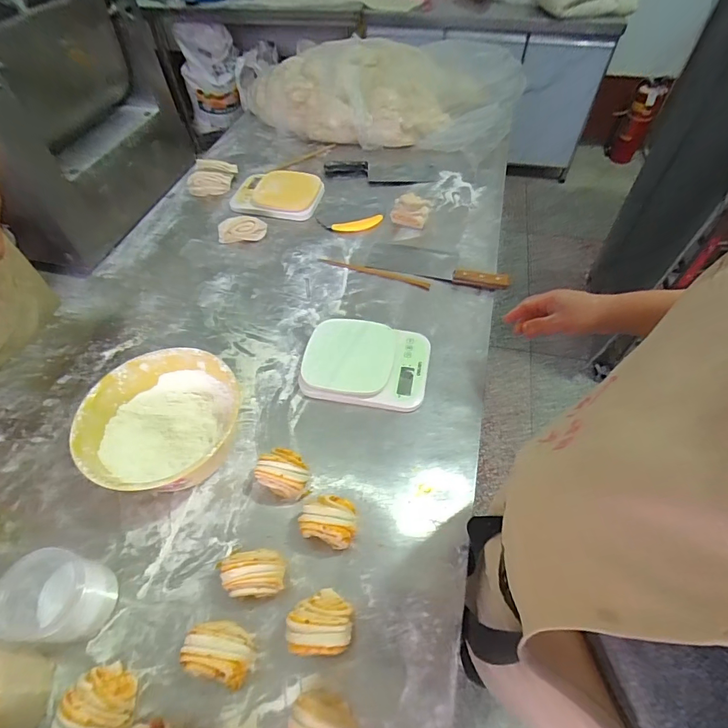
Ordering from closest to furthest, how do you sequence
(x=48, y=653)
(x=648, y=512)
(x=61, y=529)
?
(x=648, y=512)
(x=48, y=653)
(x=61, y=529)

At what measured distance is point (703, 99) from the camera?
44.81 inches

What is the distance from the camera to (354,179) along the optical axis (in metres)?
1.007

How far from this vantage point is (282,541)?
20.52 inches

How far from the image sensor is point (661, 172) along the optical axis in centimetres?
124.4

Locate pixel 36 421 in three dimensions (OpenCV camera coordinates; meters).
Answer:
(-0.504, 0.089, 0.640)

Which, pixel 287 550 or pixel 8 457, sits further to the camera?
pixel 8 457

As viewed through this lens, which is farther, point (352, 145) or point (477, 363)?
point (352, 145)

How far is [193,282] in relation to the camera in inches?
31.86

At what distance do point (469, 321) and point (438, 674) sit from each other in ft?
1.677

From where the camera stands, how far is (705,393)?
197mm

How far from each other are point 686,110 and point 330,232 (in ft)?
3.663

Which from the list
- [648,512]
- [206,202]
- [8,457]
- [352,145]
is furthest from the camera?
[352,145]

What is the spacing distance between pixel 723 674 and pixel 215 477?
0.543 m

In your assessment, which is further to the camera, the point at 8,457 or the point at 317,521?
the point at 8,457

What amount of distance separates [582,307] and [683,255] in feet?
2.632

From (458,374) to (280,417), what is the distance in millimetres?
287

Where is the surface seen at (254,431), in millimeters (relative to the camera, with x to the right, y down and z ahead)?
(-161, 100, 612)

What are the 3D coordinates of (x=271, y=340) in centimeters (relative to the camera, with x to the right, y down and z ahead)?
(-16.1, -4.1, 71.9)

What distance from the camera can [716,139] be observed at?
3.817 ft

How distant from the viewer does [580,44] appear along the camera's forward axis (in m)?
2.023

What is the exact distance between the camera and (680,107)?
3.971 ft

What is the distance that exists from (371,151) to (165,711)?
3.708 feet
